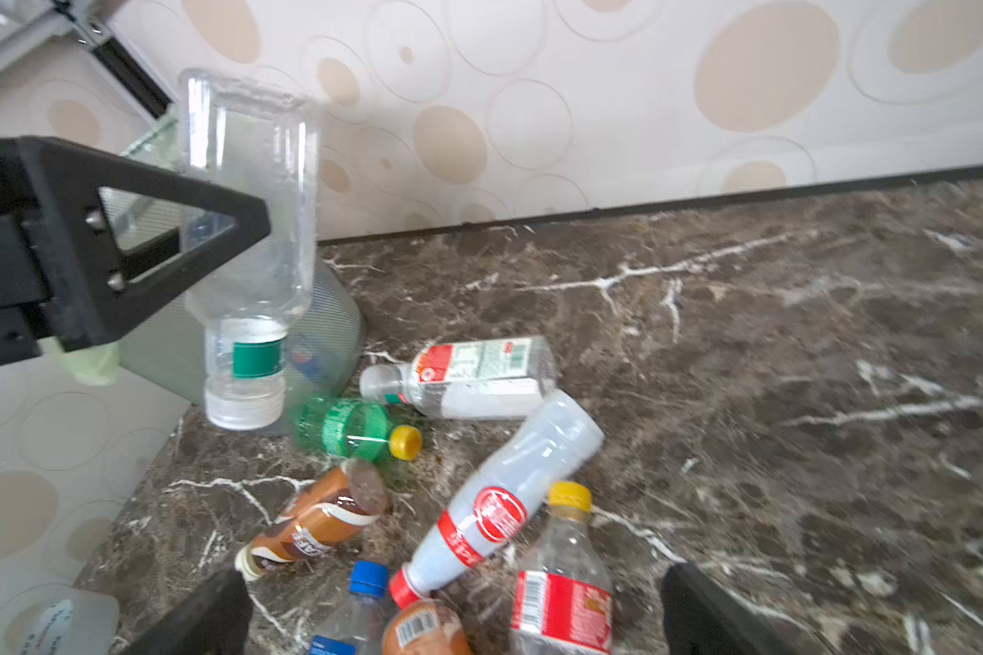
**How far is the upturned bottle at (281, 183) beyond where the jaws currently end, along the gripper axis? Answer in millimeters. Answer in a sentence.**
Depth-wise, along the approach, the upturned bottle at (281, 183) lies in front of the fingers by 144 mm.

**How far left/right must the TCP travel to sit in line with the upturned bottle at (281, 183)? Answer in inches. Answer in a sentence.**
Lining my fingers up with the upturned bottle at (281, 183) takes a sideways move of 3.2 in to the left.

